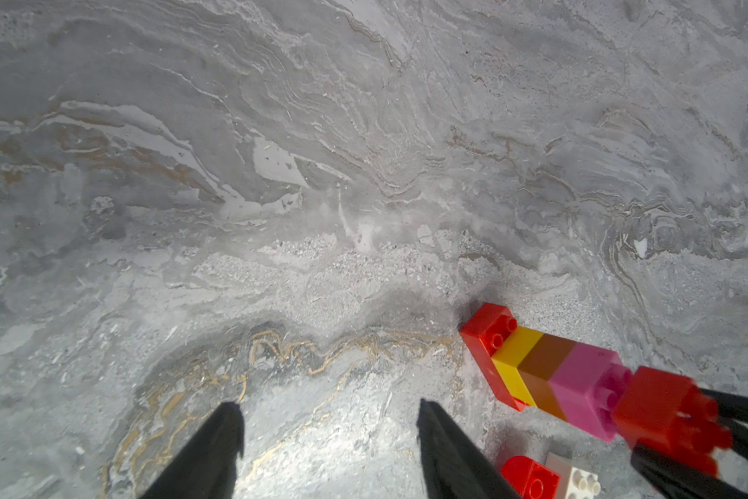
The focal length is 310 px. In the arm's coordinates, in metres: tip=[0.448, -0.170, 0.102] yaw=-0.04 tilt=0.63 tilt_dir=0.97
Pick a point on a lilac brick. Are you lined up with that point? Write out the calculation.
Lilac brick: at (590, 382)
Spot straight below the gripper: (275, 348)
Error right in the picture ≈ 0.149 m
Error up in the picture ≈ -0.013 m
Picture right, in the arm's axes = (cos(yaw), sin(yaw)) = (cos(-0.04), sin(-0.04)) = (0.999, -0.040)
Picture up, in the arm's axes = (-sin(yaw), cos(yaw)) = (0.040, 0.999)
Move = error right × picture right + error up × picture up = 0.149 × (0.999, -0.040) + (-0.013) × (0.040, 0.999) = (0.148, -0.019) m
Goal = tip + move = (0.448, -0.170) + (0.148, -0.019) = (0.596, -0.189) m
Distance to move = √(0.148² + (-0.019)²) = 0.149 m
Lined up (within 0.02 m)? 0.149 ≥ 0.02, so no
